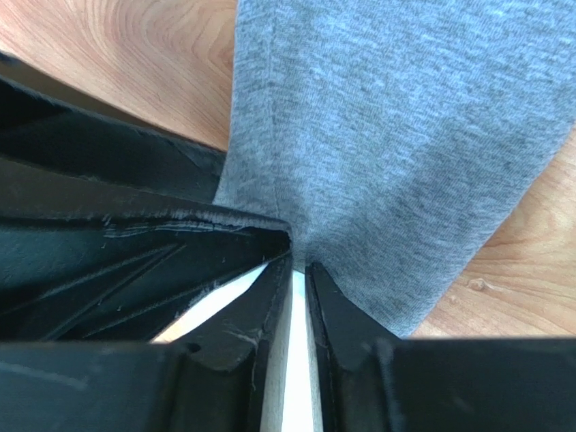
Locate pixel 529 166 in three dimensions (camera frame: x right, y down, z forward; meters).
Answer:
(0.056, -0.011, 0.099)

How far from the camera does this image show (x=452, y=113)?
0.10m

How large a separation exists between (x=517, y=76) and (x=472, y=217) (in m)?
0.03

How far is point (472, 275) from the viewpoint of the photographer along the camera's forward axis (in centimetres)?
12.9

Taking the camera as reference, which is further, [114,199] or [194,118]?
[194,118]

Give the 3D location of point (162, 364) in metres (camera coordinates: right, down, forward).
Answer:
(-0.010, 0.012, 0.036)

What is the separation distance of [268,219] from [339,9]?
0.06m

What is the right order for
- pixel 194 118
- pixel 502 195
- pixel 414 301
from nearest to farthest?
pixel 502 195 → pixel 414 301 → pixel 194 118

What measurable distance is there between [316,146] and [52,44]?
0.414 feet

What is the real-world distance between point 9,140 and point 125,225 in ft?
0.12

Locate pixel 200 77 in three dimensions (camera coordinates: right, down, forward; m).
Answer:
(-0.030, -0.047, 0.149)

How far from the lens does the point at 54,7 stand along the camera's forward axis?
169mm

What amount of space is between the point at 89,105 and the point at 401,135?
79mm

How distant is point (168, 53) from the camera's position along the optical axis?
15.2cm

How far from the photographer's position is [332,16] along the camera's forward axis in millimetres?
109

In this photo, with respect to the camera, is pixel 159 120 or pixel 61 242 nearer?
pixel 61 242

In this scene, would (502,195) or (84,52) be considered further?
(84,52)

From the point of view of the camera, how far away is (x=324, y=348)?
77mm

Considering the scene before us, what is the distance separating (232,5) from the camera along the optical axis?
0.13 m

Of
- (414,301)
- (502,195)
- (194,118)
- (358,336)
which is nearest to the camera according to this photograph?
(358,336)

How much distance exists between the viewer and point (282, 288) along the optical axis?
11.7cm

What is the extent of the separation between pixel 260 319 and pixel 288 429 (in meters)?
0.13

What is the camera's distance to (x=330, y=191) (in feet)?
0.41
